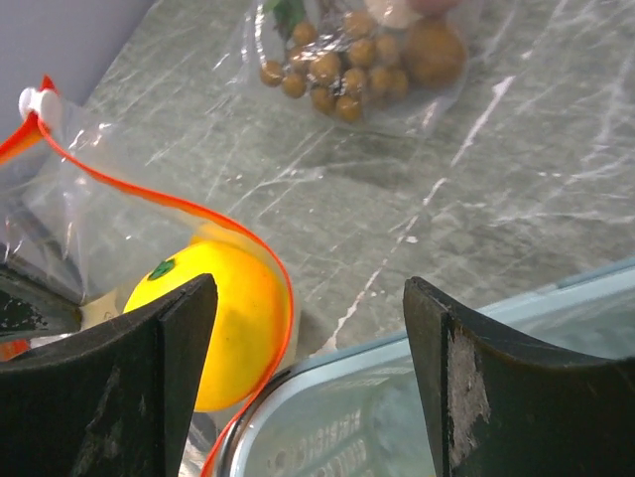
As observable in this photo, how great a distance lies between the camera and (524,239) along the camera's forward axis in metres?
0.320

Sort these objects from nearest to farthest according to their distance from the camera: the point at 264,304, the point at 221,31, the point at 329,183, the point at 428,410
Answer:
the point at 428,410
the point at 264,304
the point at 329,183
the point at 221,31

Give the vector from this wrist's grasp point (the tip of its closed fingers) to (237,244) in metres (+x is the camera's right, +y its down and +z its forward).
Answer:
(-0.040, -0.012, 0.043)

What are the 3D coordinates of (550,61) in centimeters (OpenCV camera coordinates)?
(20.2, -15.6, 34.6)

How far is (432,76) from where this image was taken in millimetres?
331

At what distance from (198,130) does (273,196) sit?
0.143m

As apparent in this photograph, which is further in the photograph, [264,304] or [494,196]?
[494,196]

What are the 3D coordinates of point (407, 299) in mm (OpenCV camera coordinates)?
(30, 23, 141)

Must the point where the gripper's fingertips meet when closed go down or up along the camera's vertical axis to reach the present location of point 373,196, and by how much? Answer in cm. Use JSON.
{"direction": "up", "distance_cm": 5.5}

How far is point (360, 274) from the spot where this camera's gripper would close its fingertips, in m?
0.216

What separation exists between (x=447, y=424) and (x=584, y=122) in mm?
328

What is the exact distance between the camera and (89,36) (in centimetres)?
55.0

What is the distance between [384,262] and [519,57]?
0.227 meters

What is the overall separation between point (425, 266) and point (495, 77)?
0.189 meters

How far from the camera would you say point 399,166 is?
373mm

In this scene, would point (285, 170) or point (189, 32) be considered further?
point (189, 32)

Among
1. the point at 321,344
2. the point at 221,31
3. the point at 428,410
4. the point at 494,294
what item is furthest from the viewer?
the point at 221,31

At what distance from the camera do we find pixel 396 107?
13.04 inches

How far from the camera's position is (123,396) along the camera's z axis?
0.081m

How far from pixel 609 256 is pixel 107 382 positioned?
342 mm

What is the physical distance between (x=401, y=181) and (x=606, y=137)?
6.68 inches

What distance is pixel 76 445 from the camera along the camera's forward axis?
6.7 cm

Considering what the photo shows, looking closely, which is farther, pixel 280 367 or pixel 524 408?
pixel 280 367

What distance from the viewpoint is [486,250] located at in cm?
32.8

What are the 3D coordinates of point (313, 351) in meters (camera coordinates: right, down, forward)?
(-0.011, 0.107, 0.361)

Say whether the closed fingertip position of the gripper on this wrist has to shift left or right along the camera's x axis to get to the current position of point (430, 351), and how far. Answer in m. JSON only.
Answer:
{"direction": "right", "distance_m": 0.033}

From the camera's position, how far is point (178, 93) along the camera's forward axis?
1.642 ft
